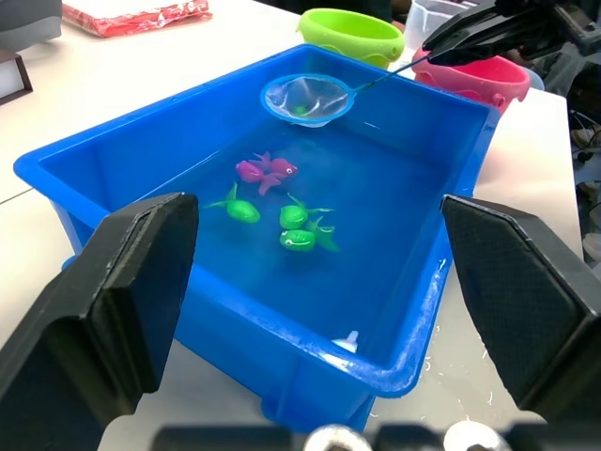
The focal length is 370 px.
Q: please estimate depth for pixel column 112, row 414
A: 6.3 cm
Q: For the pink bucket seen at column 479, row 79 and pixel column 286, row 267, which is farther from the camera?
A: The pink bucket seen at column 479, row 79
Q: Pixel column 550, row 15 — depth?
A: 24.9 cm
Q: Pixel column 112, row 414 is how far from pixel column 149, row 359?
A: 1.1 cm
Q: How far back from the lens is pixel column 170, row 103?
A: 22.5 cm
Q: distance from camera to pixel column 149, row 359?
A: 6.5 cm
